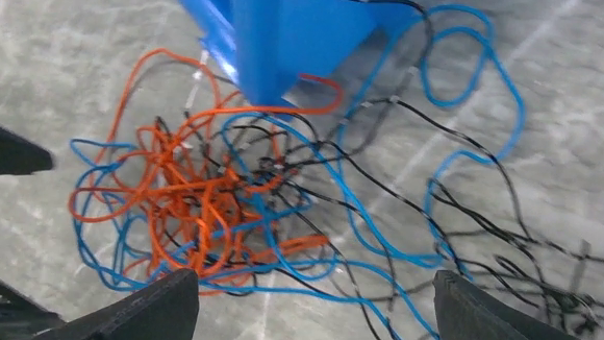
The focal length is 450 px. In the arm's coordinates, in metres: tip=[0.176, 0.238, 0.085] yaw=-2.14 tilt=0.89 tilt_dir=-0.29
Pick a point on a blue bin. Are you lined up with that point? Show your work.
Blue bin: pixel (281, 34)
Spot straight below the gripper: (369, 255)
Error right in the picture ≈ -0.010 m
Error up in the picture ≈ 0.078 m
Picture right, in the arm's axes = (cos(yaw), sin(yaw)) = (cos(-2.14), sin(-2.14)) = (-0.539, -0.842)
Picture up, in the arm's axes = (-sin(yaw), cos(yaw)) = (0.842, -0.539)
Move = error right × picture right + error up × picture up = -0.010 × (-0.539, -0.842) + 0.078 × (0.842, -0.539) = (0.071, -0.034) m
New position = tip + move = (0.176, 0.238) + (0.071, -0.034) = (0.247, 0.204) m
Distance to move = √(0.071² + (-0.034)²) = 0.079 m
Lined up (within 0.02 m)? 0.079 ≥ 0.02, so no
